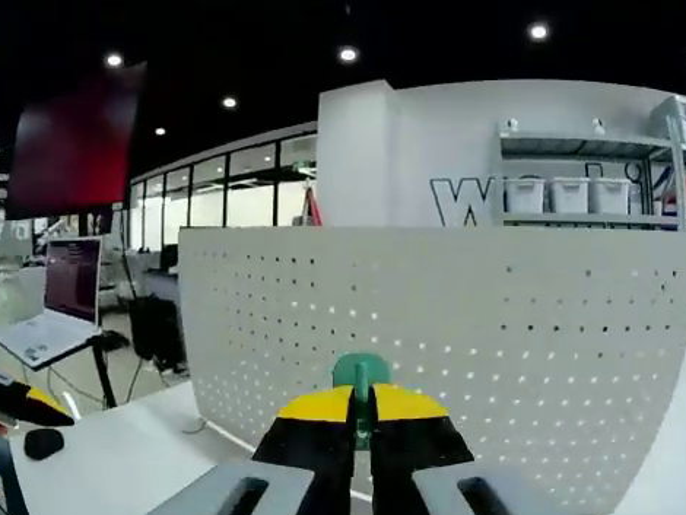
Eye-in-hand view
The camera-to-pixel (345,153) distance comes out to 8.9 ft.
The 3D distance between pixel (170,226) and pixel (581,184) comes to 19.9 ft.
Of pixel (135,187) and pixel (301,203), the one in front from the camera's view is pixel (301,203).
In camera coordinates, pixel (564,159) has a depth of 6.6 ft.
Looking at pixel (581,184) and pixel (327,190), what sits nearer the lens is pixel (581,184).
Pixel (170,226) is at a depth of 17.0 ft.
